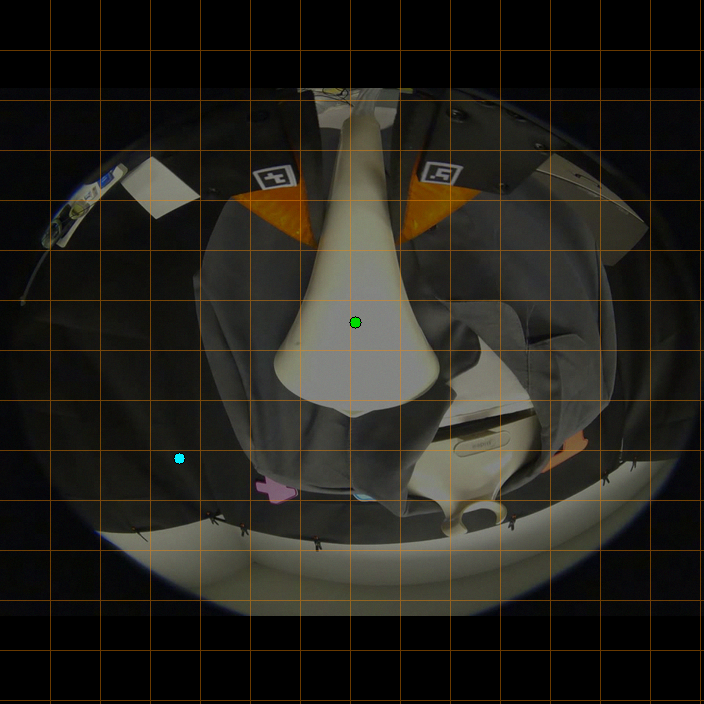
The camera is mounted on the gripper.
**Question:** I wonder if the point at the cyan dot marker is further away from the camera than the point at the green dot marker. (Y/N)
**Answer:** Y

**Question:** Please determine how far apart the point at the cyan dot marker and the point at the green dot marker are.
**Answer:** 1242 mm

